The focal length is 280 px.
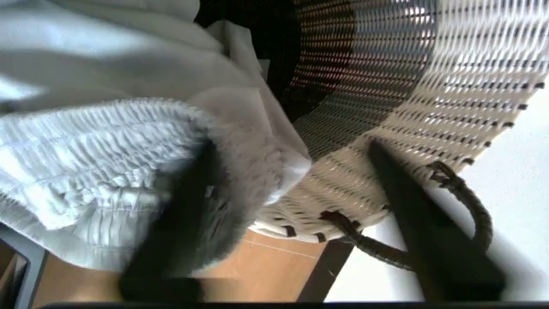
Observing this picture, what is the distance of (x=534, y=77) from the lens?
0.33 m

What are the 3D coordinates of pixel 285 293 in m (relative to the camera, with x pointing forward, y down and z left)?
(0.879, 0.428, -0.038)

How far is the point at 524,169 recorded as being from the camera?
0.57m

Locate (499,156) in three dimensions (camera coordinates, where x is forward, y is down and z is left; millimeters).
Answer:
(606, 0, -493)

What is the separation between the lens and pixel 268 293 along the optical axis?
2.783ft

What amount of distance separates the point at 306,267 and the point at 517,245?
20.67 inches

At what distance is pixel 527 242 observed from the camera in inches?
21.16

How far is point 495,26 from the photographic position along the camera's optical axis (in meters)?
0.35

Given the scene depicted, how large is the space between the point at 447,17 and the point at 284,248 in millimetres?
661

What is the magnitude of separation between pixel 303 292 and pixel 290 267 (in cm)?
12.4

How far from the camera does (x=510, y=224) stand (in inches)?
22.10

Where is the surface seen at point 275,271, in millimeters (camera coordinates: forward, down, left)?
(830, 340, -8)

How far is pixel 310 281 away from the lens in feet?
2.91

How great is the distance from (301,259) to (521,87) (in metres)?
0.69

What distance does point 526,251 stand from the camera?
0.54m

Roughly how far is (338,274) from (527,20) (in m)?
0.71

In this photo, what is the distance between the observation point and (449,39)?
393mm

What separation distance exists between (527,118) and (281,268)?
2.298ft
